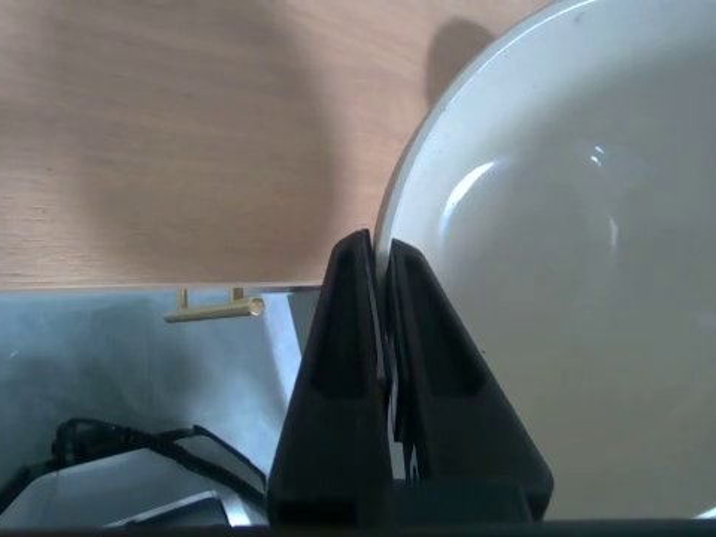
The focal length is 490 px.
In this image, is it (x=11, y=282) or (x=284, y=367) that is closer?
(x=11, y=282)

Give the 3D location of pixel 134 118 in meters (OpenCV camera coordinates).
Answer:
(-0.081, -0.055, 0.173)

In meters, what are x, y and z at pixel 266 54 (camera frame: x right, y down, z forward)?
(-0.042, -0.098, 0.220)

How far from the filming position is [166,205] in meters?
0.175

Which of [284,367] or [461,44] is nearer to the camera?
[461,44]

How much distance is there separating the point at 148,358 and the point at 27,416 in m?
0.213

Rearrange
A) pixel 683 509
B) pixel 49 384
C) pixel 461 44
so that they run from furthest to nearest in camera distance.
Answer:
pixel 49 384
pixel 461 44
pixel 683 509

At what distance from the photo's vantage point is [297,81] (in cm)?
23.0

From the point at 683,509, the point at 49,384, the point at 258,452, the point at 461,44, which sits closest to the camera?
the point at 683,509

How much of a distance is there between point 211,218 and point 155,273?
32 millimetres

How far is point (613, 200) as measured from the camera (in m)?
0.166

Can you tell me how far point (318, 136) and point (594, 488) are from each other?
18.1cm

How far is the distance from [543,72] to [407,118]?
15.4cm

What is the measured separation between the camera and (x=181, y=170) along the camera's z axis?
181 mm

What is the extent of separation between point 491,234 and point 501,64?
56mm

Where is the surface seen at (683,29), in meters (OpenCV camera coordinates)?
(0.087, -0.064, 0.131)

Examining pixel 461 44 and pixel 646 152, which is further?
pixel 461 44

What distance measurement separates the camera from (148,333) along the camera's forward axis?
0.909m

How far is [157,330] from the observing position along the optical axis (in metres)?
0.921

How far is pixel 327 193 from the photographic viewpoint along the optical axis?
230mm

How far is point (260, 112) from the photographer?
0.695ft

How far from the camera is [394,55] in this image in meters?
0.288

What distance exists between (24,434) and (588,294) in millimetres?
906
